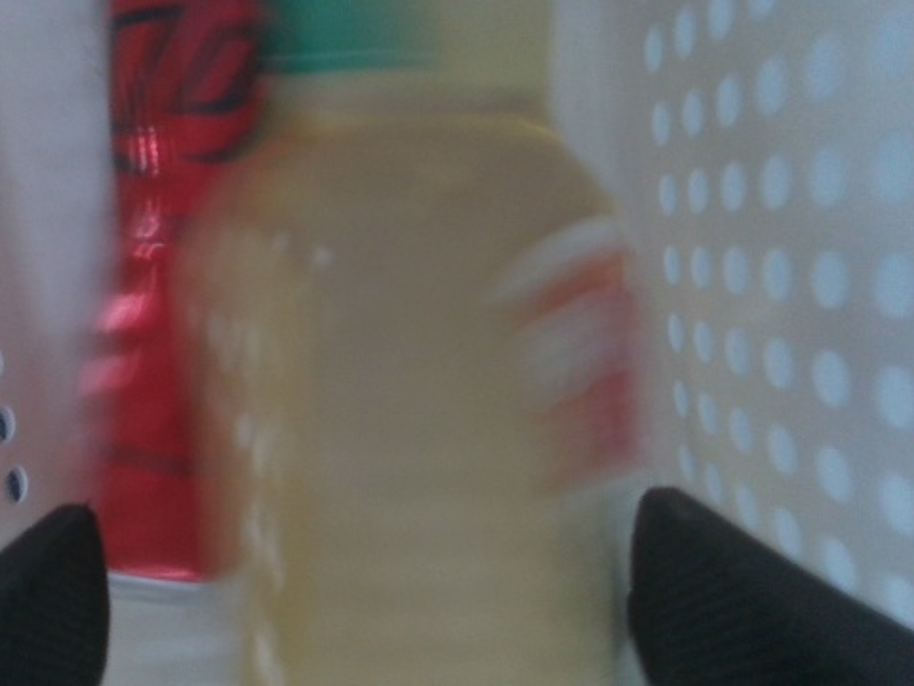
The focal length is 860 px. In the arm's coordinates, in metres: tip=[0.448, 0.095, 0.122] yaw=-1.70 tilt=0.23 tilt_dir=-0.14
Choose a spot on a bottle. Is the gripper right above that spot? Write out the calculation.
Bottle: pixel (423, 584)
Going straight down, the gripper lands at: (356, 435)
Error right in the picture ≈ 0.014 m
Error up in the picture ≈ -0.036 m
Picture right, in the arm's axes = (cos(yaw), sin(yaw)) = (cos(-1.70), sin(-1.70)) = (-0.129, -0.992)
Picture up, in the arm's axes = (-sin(yaw), cos(yaw)) = (0.992, -0.129)
Move = error right × picture right + error up × picture up = 0.014 × (-0.129, -0.992) + (-0.036) × (0.992, -0.129) = (-0.038, -0.009) m
New position = tip + move = (0.448, 0.095) + (-0.038, -0.009) = (0.410, 0.086) m
Distance to move = √((-0.038)² + (-0.009)²) = 0.039 m
Lined up (within 0.02 m)? 0.039 ≥ 0.02, so no
